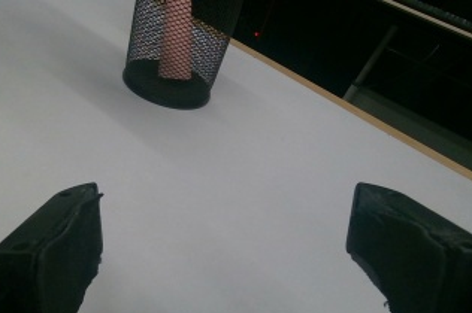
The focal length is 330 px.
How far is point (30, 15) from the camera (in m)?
0.335
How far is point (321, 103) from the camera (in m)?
0.397
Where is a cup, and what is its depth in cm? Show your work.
Pixel: (169, 91)
Edge pixels: (130, 40), (223, 57)
Apparent span = √((223 − 130)² + (57 − 40)²) = 95 px
Actual span ≈ 7.8 cm
Depth = focal length × actual span / apparent span = 330 × 7.8 / 95 = 27.1 cm
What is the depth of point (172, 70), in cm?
26.3
